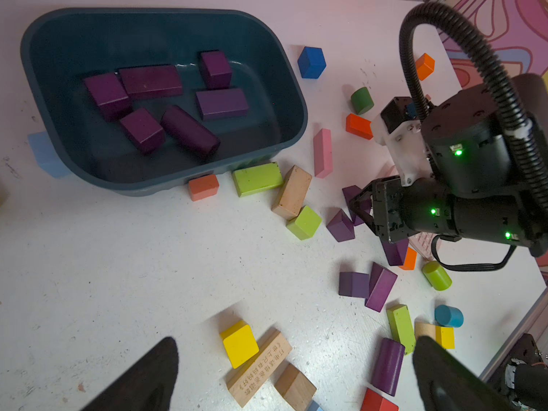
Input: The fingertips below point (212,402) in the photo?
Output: No
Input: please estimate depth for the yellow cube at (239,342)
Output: About 247 millimeters
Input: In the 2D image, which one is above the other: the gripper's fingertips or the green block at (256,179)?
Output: The green block at (256,179)
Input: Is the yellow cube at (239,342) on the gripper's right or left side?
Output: Left
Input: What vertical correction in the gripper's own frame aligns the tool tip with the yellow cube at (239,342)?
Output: 132 millimeters down
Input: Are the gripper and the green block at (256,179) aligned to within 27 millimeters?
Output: No
